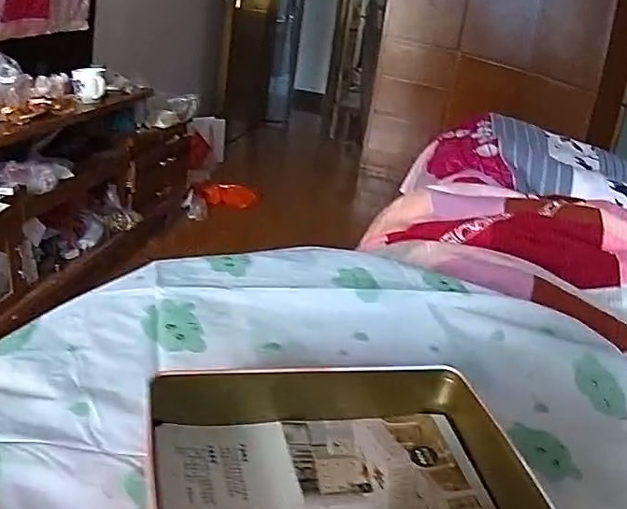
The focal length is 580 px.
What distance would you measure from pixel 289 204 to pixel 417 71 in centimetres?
112.2

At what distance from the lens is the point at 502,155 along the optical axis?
1426 millimetres

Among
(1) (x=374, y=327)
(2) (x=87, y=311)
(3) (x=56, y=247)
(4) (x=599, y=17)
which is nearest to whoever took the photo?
(2) (x=87, y=311)

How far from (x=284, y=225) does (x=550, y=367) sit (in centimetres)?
203.2

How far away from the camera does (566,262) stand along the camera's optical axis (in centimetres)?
88.2

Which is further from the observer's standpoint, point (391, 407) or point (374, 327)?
point (374, 327)

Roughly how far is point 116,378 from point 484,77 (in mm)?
3026

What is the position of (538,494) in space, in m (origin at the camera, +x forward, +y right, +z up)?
(0.271, 0.123, -0.121)

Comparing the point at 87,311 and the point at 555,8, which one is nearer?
the point at 87,311

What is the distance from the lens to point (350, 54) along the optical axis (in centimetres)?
447.5

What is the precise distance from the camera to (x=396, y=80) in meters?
3.15

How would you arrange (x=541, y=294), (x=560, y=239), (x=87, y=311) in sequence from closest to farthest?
(x=87, y=311)
(x=541, y=294)
(x=560, y=239)

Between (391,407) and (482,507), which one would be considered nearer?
(482,507)

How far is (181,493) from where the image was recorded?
285mm

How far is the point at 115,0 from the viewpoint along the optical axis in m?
2.10

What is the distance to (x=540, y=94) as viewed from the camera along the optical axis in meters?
2.92

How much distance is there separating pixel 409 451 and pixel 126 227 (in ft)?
5.37

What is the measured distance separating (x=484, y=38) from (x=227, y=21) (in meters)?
1.41

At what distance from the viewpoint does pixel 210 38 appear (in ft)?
10.08

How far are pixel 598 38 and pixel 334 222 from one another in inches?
71.48

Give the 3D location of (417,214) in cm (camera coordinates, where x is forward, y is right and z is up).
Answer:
(115.4, 20.9, 8.5)

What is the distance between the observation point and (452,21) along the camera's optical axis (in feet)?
9.55

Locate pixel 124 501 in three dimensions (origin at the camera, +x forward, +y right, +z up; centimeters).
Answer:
(27.2, -10.0, -12.9)
